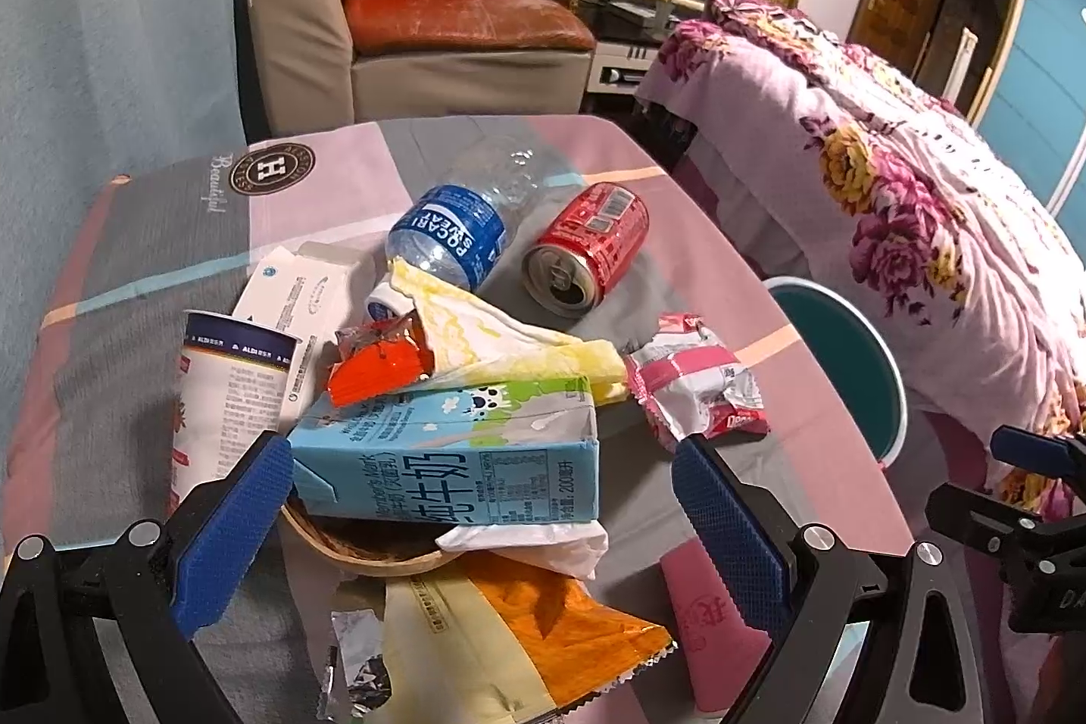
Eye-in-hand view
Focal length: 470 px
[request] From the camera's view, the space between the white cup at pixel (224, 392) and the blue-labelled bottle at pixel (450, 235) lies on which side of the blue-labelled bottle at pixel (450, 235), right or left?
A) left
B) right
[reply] A
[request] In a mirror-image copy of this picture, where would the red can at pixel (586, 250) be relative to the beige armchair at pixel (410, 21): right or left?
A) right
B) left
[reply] B
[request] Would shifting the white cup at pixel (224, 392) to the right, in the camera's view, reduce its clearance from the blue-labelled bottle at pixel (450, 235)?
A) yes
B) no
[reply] A
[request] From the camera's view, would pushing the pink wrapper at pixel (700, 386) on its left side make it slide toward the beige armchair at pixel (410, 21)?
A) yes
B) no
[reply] B
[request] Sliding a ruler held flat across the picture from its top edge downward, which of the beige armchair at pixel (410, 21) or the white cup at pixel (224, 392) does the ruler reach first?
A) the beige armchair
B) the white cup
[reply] A
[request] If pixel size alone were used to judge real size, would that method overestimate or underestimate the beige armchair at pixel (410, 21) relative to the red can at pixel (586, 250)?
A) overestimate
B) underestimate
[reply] B
